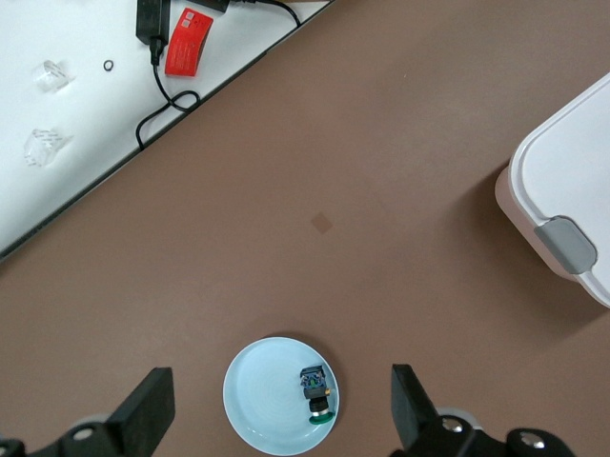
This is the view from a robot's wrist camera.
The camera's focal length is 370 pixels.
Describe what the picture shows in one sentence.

Two dark gripper fingers are open over a brown surface with a small electronic part on a pale blue plate, a white-lidded container on the right, and a white surface with black cables and a red tag at the upper left.

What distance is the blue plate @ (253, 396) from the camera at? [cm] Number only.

59.5

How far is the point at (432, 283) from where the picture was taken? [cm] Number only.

56.1

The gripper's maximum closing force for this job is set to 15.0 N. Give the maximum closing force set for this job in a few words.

15.0 N

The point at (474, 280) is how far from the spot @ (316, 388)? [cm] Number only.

28.8

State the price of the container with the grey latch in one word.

Unknown

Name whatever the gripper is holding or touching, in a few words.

Nothing, it is empty

